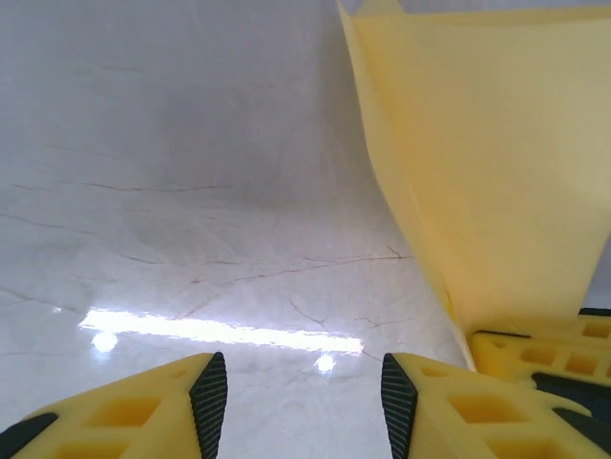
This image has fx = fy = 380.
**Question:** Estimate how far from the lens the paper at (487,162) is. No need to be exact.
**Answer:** Estimated at 14 cm.

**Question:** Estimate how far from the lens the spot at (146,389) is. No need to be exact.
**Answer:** Estimated at 7 cm.

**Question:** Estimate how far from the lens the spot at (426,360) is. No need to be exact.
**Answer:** Estimated at 8 cm.

